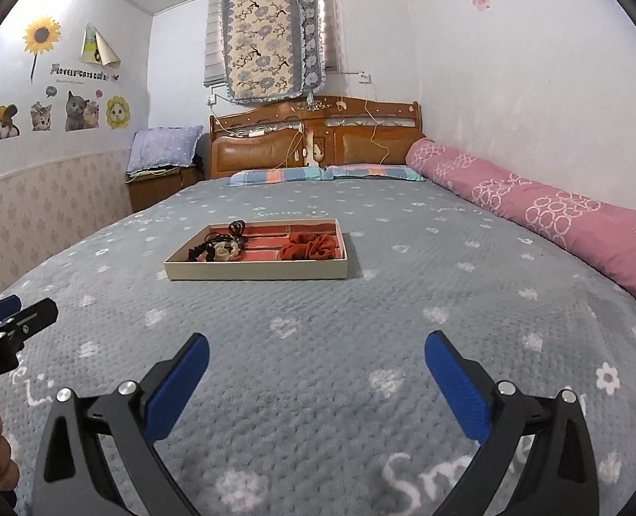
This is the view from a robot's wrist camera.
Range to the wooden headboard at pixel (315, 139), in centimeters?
192.4cm
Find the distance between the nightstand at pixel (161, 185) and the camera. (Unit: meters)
1.779m
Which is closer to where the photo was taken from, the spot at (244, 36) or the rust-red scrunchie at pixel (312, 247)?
the rust-red scrunchie at pixel (312, 247)
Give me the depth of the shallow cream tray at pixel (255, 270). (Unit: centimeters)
42.4cm
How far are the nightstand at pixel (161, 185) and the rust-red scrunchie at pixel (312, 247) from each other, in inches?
75.6in
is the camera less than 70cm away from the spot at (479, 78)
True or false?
false
